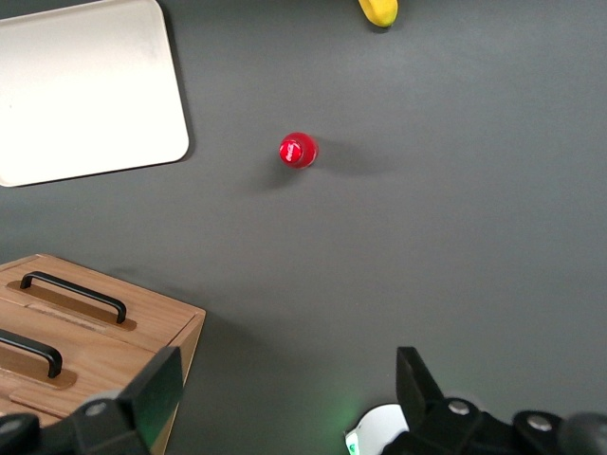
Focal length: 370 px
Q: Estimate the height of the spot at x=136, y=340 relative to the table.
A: 15.2cm
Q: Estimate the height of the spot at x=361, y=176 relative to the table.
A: 0.0cm
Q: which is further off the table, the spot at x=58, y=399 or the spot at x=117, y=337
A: the spot at x=58, y=399
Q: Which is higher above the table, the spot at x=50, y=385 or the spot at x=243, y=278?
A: the spot at x=50, y=385
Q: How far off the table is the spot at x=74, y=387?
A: 27.8cm
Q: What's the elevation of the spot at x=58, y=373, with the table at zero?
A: 26.9cm
